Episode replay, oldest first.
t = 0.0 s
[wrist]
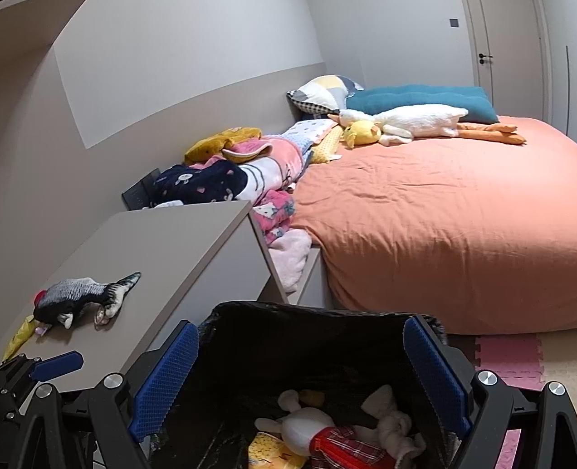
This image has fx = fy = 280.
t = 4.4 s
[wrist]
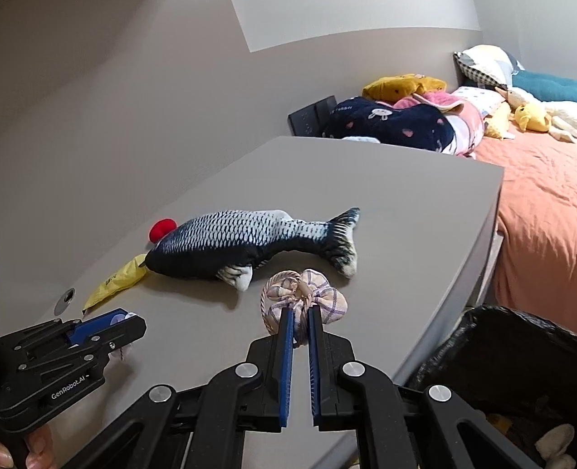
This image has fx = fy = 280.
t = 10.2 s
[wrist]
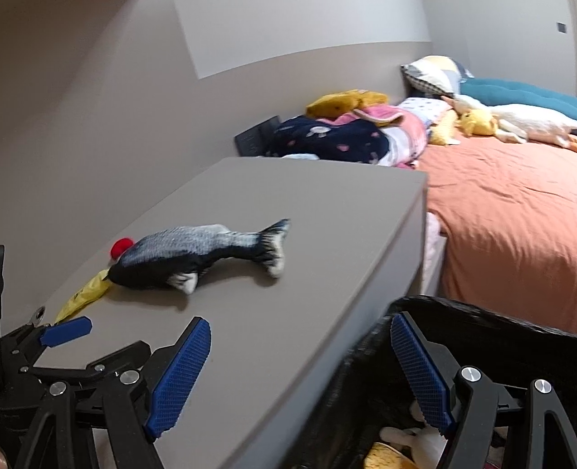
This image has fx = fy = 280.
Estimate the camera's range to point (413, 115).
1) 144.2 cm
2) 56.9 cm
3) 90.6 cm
3
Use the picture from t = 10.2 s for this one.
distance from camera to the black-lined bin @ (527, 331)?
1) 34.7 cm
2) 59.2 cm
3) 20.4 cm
3
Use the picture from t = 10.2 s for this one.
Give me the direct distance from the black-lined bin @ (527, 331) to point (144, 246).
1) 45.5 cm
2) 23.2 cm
1
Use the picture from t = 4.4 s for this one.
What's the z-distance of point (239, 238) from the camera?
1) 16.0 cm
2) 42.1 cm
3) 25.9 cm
3
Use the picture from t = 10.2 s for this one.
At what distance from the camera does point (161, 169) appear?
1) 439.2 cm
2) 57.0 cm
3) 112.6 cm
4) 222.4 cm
2
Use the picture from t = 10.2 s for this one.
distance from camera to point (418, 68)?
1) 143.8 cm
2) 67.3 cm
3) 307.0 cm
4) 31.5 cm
1
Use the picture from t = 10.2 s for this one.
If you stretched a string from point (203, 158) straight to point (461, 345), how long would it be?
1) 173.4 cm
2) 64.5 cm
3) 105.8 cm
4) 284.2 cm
2
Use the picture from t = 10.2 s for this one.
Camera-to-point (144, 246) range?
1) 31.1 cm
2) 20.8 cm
1
